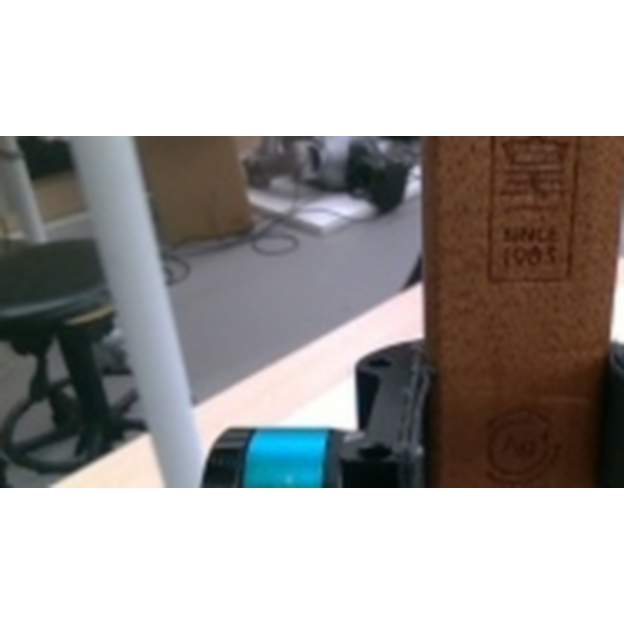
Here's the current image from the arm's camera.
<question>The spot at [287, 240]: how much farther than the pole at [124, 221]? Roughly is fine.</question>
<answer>85 inches</answer>
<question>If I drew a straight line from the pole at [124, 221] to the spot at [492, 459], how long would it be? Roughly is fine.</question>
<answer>8 inches</answer>
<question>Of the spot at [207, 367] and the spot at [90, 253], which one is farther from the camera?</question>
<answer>the spot at [207, 367]</answer>
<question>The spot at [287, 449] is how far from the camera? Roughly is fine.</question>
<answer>3 inches</answer>
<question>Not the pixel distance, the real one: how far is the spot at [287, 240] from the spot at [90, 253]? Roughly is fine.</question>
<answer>45 inches</answer>
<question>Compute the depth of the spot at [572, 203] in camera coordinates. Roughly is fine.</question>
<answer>3 inches</answer>
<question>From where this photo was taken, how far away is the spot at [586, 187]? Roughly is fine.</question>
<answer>3 inches</answer>
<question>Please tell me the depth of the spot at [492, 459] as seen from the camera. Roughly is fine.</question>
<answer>4 inches</answer>
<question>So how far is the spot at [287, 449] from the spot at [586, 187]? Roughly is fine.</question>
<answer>2 inches</answer>
